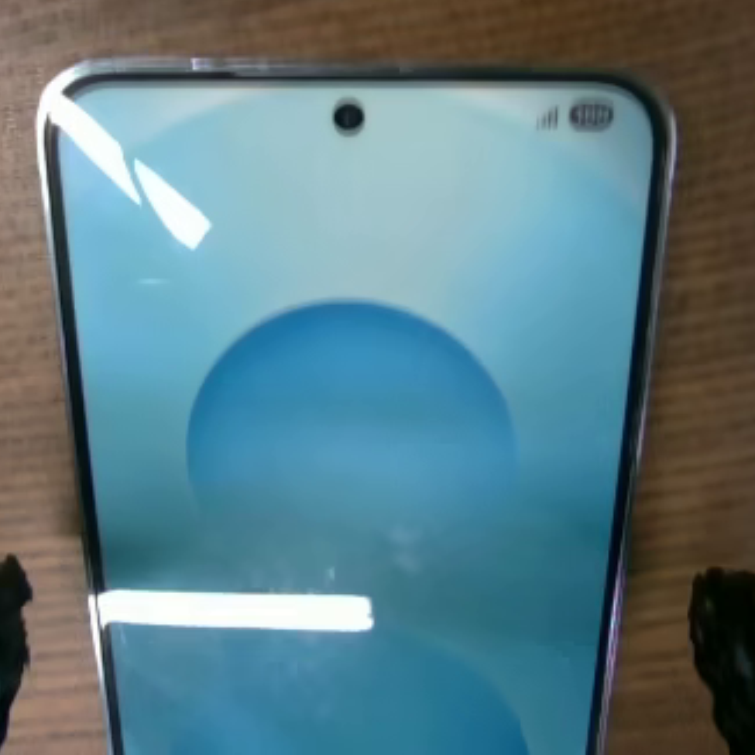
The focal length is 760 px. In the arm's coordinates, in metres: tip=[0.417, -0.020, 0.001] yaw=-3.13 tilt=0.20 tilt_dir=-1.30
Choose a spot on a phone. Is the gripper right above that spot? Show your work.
Phone: pixel (358, 235)
Going straight down, the gripper lands at: (370, 567)
Offset right in the picture ≈ -0.001 m
Offset up in the picture ≈ 0.046 m
Picture right, in the arm's axes = (cos(yaw), sin(yaw)) = (cos(-3.13), sin(-3.13)) = (-1.000, -0.012)
Picture up, in the arm's axes = (-sin(yaw), cos(yaw)) = (0.012, -1.000)
Move = offset right × picture right + offset up × picture up = -0.001 × (-1.000, -0.012) + 0.046 × (0.012, -1.000) = (0.002, -0.046) m
Goal = tip + move = (0.417, -0.020) + (0.002, -0.046) = (0.419, -0.066) m
Length of the move = √(0.002² + (-0.046)²) = 0.046 m
Lined up (within 0.02 m)? 0.046 ≥ 0.02, so no
